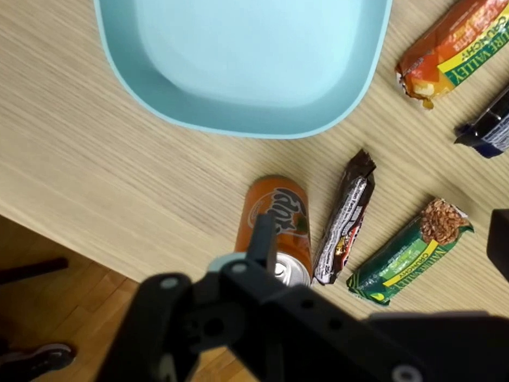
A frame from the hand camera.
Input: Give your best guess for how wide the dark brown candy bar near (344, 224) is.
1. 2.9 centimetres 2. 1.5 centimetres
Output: 1.
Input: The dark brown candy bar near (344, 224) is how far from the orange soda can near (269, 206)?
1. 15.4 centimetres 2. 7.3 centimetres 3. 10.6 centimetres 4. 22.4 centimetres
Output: 2.
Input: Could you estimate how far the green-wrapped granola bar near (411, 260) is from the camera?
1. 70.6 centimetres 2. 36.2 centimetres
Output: 2.
